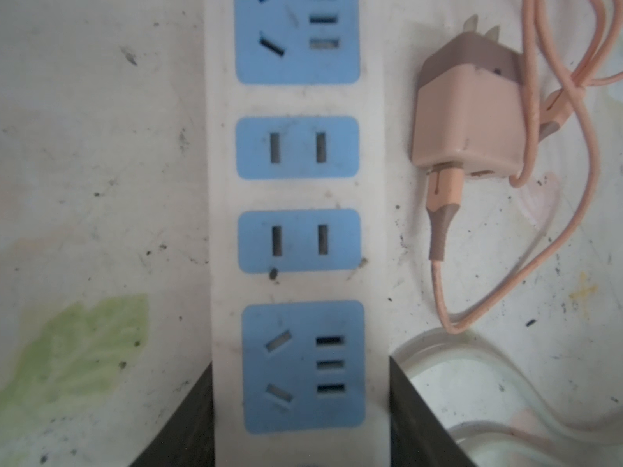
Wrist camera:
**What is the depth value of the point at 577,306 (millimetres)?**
Approximately 165 millimetres.

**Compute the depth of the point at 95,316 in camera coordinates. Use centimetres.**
Approximately 8.6 centimetres.

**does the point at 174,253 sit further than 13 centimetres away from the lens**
No.

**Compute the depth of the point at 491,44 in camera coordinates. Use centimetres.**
Approximately 10.6 centimetres.

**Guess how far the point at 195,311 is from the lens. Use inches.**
Approximately 3.8 inches.

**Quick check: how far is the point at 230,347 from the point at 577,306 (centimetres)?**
Approximately 20.5 centimetres.

